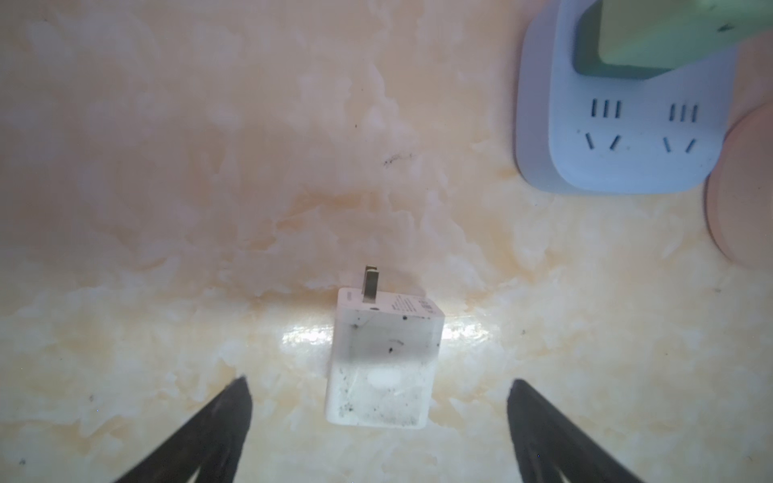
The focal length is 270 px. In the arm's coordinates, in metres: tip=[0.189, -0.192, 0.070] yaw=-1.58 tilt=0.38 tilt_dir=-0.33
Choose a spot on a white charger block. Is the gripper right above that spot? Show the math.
White charger block: pixel (621, 136)
Spot straight below the gripper: (364, 348)
Gap right in the image ≈ 0.125 m
Gap up in the image ≈ 0.093 m
Image right, in the arm's axes = (cos(yaw), sin(yaw)) = (cos(-1.58), sin(-1.58)) = (-0.009, -1.000)
Image up, in the arm's axes = (-sin(yaw), cos(yaw)) = (1.000, -0.009)
Move = gap right × image right + gap up × image up = 0.125 × (-0.009, -1.000) + 0.093 × (1.000, -0.009) = (0.092, -0.126) m
New position = tip + move = (0.189, -0.192) + (0.092, -0.126) = (0.281, -0.318) m
Distance to move = √(0.092² + (-0.126)²) = 0.156 m
Lined up (within 0.02 m)? 0.156 ≥ 0.02, so no
